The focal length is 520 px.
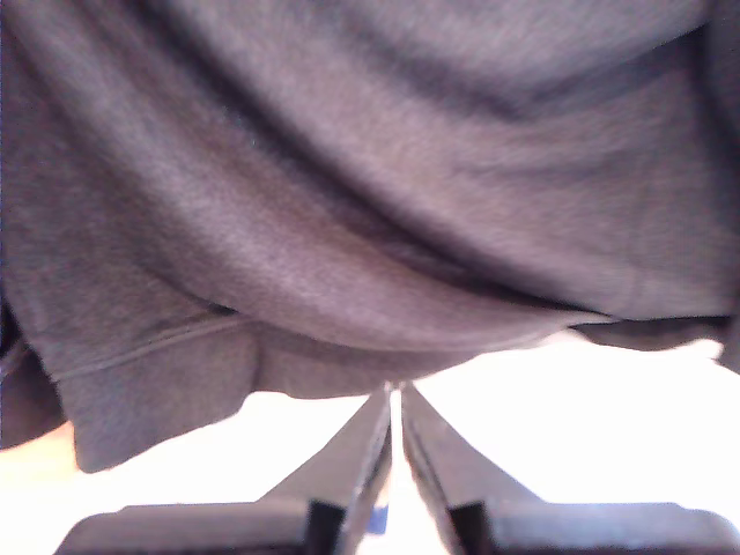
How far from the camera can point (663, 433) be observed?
37.7cm

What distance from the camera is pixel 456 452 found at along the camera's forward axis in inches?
3.66

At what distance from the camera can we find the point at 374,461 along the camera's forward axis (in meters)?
0.097

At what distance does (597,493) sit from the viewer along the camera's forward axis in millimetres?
345

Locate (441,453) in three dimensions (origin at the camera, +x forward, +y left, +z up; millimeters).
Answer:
(92, -12, -31)

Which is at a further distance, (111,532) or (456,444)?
(456,444)

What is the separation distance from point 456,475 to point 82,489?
34.8 cm

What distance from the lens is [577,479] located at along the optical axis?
0.353 metres

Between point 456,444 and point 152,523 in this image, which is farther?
point 456,444

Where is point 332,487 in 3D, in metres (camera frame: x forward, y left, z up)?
(0.083, 0.007, -0.033)

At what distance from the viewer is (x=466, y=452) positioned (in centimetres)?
9.3

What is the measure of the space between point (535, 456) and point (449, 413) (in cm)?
6.6

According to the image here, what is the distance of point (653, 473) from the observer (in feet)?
1.163

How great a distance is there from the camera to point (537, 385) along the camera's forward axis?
1.349 feet

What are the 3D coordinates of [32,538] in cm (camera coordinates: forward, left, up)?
(31.9, 20.8, -16.1)

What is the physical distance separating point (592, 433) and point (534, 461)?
0.169 feet

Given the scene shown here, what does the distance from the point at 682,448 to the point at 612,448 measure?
49mm

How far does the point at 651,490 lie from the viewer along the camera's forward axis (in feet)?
1.132

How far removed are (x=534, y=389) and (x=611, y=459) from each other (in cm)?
7.1

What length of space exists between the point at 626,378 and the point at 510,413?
0.100m
